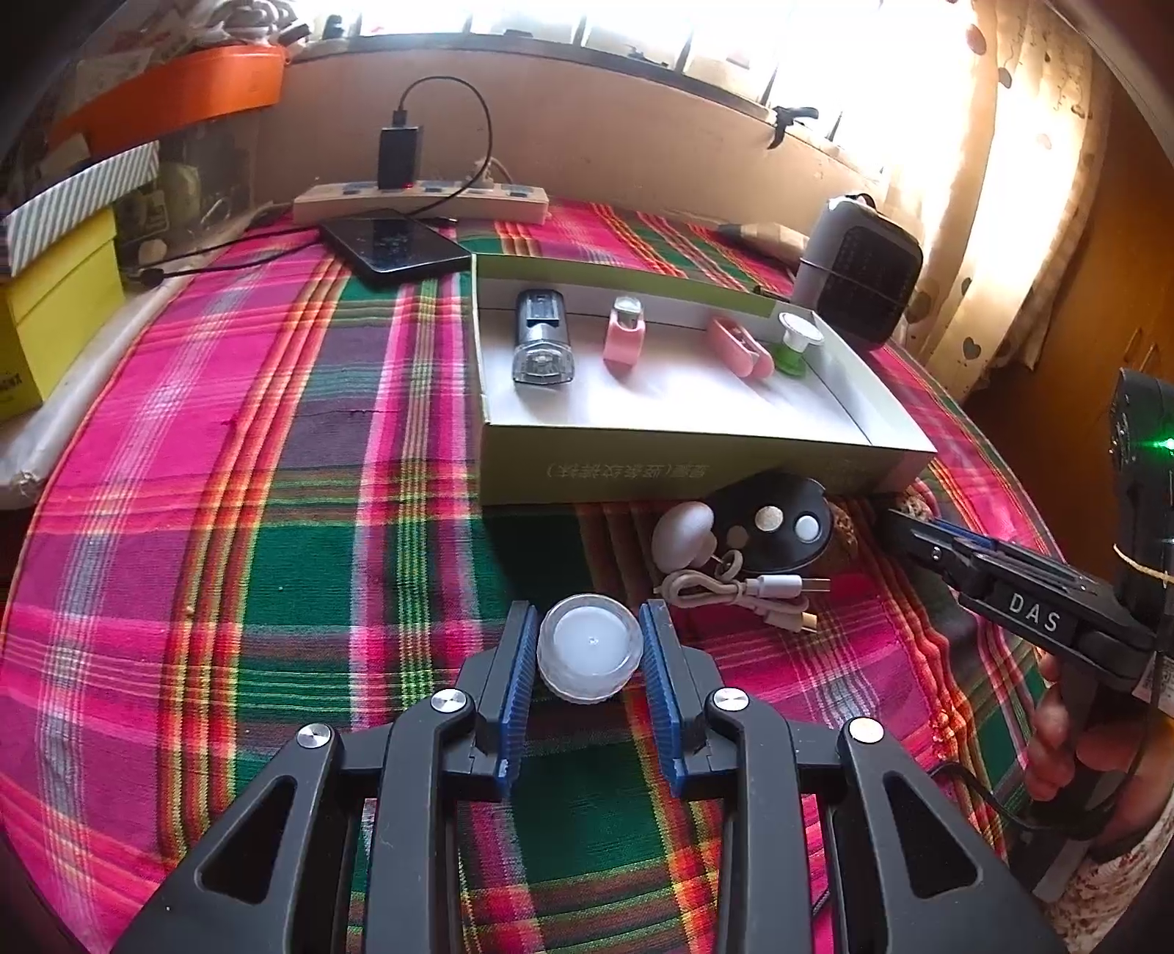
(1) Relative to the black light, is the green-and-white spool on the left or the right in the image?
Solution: Right.
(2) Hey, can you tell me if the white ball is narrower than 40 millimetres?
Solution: Yes.
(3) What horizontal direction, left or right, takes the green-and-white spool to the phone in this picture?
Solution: Left.
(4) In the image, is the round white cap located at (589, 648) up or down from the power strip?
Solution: Down.
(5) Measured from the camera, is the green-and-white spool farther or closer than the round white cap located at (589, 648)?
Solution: Farther.
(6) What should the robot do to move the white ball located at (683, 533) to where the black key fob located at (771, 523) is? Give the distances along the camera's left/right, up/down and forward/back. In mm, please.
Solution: Right: 33 millimetres, then up: 2 millimetres, then forward: 9 millimetres.
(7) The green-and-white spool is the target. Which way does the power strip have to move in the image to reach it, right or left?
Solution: Right.
